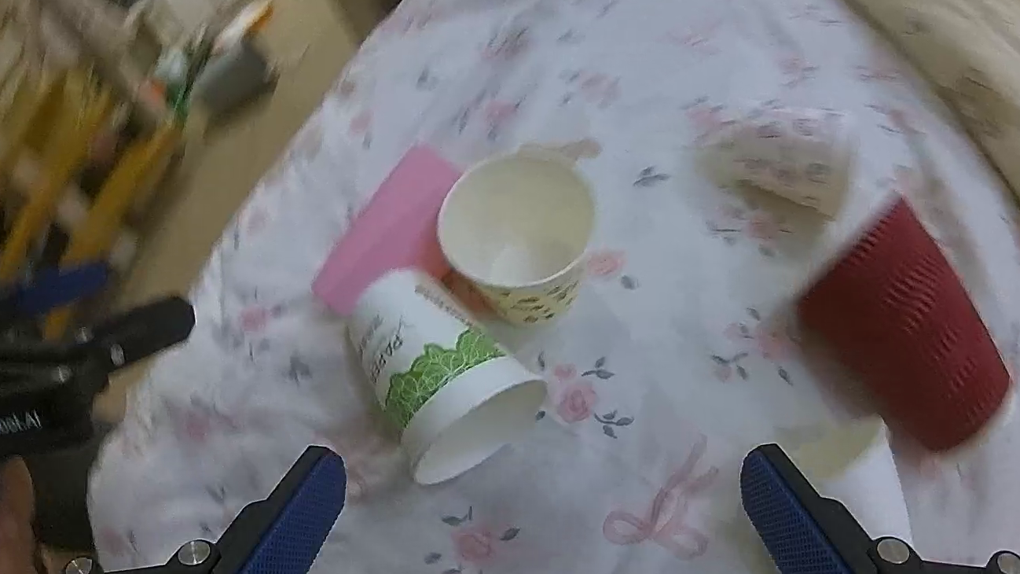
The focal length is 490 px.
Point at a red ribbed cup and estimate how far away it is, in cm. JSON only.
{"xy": [891, 309], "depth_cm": 17.3}
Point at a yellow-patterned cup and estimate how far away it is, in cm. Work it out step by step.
Pixel: (520, 216)
Endpoints: (439, 218), (585, 251)
Size in the image = √((585 - 439)² + (251 - 218)²) = 150 px
True size ≈ 6.6 cm
Depth = focal length · true size / size in the image = 490 · 6.6 / 150 = 21.6 cm
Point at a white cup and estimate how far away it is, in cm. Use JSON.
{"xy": [454, 394], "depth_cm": 18.0}
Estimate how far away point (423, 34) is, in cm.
35.9
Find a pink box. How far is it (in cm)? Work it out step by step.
Pixel: (394, 230)
Endpoints: (346, 315), (459, 171)
Size in the image = √((459 - 346)² + (315 - 171)²) = 183 px
True size ≈ 9.2 cm
Depth = focal length · true size / size in the image = 490 · 9.2 / 183 = 24.6 cm
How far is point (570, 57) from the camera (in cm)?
33.7
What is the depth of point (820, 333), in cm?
21.1
